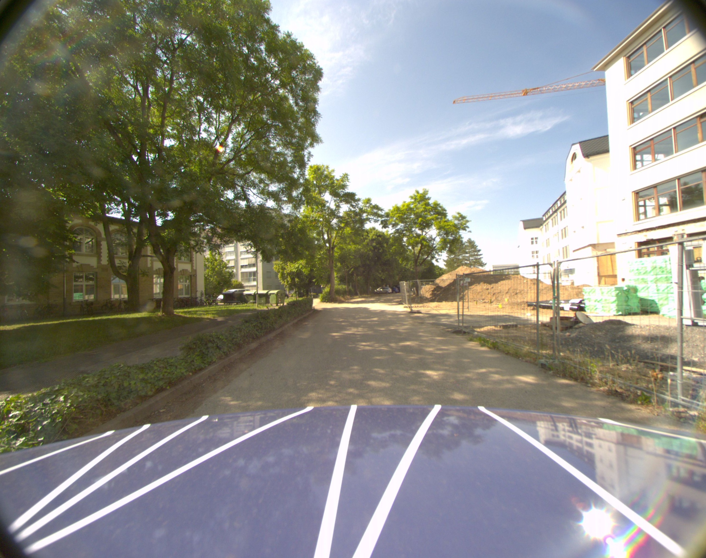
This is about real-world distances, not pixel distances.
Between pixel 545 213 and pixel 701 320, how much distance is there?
74185 millimetres

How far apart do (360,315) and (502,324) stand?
7399mm

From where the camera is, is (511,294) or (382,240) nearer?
(511,294)

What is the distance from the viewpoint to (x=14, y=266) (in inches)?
331

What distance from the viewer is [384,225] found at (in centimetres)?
2772

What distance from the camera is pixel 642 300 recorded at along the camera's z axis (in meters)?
11.8

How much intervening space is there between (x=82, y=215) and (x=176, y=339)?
4.38m

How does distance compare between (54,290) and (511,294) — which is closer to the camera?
(54,290)

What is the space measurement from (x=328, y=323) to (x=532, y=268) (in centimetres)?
7847

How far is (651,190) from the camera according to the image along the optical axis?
785 inches

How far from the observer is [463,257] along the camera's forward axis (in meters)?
79.0

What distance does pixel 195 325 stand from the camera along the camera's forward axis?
11.0 meters

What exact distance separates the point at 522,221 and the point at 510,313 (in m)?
77.4

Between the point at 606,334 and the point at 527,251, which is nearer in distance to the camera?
the point at 606,334

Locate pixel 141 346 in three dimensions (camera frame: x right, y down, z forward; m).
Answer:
(-6.14, 1.85, 7.16)

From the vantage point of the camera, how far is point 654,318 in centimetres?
1083

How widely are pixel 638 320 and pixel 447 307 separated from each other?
9.07m

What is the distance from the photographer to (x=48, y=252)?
9250 mm

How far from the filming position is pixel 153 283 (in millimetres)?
22625

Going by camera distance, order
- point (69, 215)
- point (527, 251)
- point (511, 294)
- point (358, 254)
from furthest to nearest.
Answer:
point (527, 251) → point (358, 254) → point (511, 294) → point (69, 215)

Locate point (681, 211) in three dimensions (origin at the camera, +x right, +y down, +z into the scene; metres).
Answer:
(23.33, -4.99, 17.69)

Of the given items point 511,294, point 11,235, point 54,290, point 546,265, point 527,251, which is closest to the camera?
point 11,235

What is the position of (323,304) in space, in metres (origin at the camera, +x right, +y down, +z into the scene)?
(-3.10, 2.25, 25.02)
